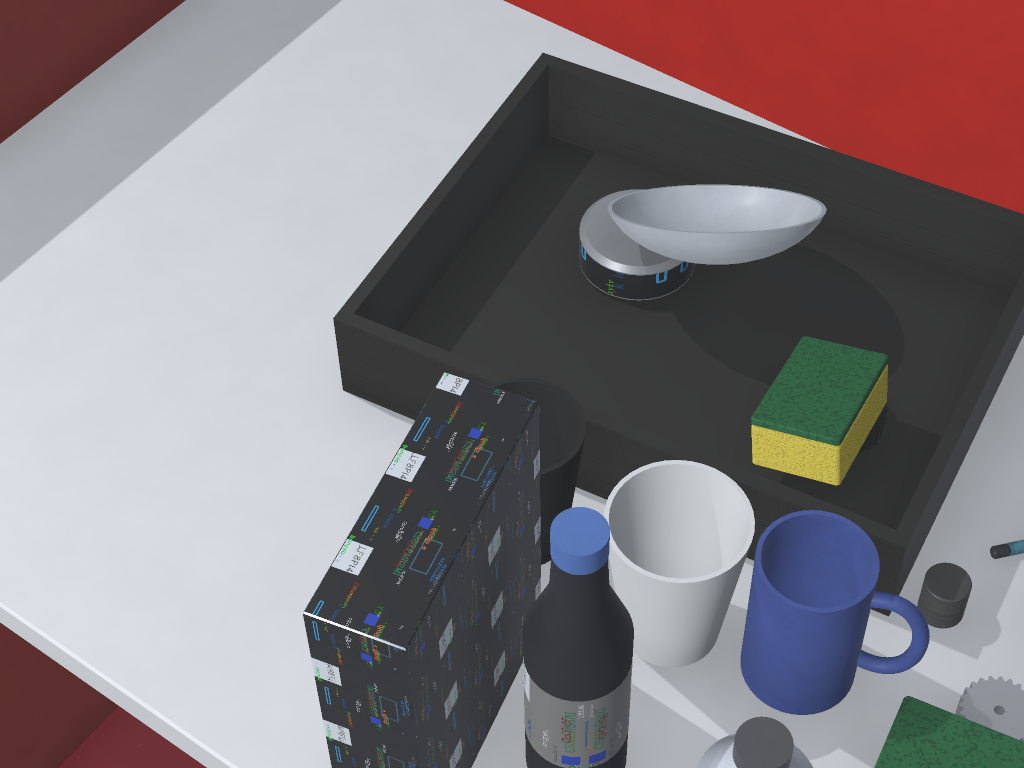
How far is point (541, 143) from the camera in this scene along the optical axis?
1.455 m

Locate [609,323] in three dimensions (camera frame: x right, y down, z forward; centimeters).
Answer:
(6.9, -4.3, 133.8)

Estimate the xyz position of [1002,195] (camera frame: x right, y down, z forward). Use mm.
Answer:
(406, -156, 1562)

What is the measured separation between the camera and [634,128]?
141.1cm

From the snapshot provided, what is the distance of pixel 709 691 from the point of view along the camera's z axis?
114.9cm

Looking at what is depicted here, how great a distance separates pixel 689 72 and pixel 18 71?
23.33 inches

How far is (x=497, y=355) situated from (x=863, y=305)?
0.264 metres

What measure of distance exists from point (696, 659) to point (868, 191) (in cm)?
38.2

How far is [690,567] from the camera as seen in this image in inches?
46.40

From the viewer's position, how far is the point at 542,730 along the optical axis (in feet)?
3.459

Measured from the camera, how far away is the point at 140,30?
1.550m

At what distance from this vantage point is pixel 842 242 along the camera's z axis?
138.4 cm

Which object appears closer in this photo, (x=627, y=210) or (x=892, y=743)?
(x=892, y=743)

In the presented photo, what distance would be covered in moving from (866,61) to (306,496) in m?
0.628

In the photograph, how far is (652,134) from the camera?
1.406 m

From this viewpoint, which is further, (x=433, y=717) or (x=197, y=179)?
(x=197, y=179)

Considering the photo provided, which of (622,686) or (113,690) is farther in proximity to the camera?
(113,690)
